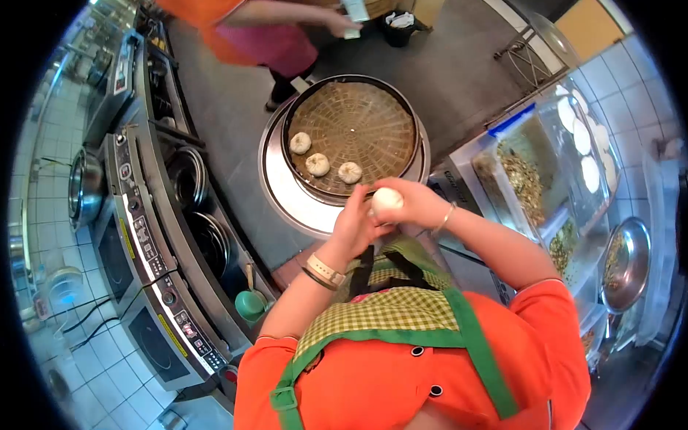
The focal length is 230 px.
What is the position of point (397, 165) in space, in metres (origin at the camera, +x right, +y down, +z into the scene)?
(0.162, -0.152, 0.656)

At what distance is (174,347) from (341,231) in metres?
0.75

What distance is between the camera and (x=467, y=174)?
45.1 centimetres

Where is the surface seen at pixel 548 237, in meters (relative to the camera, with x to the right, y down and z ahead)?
(0.434, 0.043, 0.327)

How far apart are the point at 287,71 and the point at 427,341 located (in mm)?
961

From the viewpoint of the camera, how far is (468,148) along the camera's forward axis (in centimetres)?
47.0

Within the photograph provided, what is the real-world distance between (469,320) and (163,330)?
869 millimetres

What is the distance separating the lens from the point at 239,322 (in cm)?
69.5

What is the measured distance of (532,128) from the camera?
1.423ft

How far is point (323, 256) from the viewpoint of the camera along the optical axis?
345 mm

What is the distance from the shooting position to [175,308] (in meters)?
0.59

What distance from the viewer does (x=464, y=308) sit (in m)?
0.19

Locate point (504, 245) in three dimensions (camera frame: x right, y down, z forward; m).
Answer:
(0.238, 0.043, 0.271)

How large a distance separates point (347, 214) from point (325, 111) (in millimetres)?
471

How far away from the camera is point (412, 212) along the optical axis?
1.110 feet

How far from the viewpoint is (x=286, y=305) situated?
317 millimetres
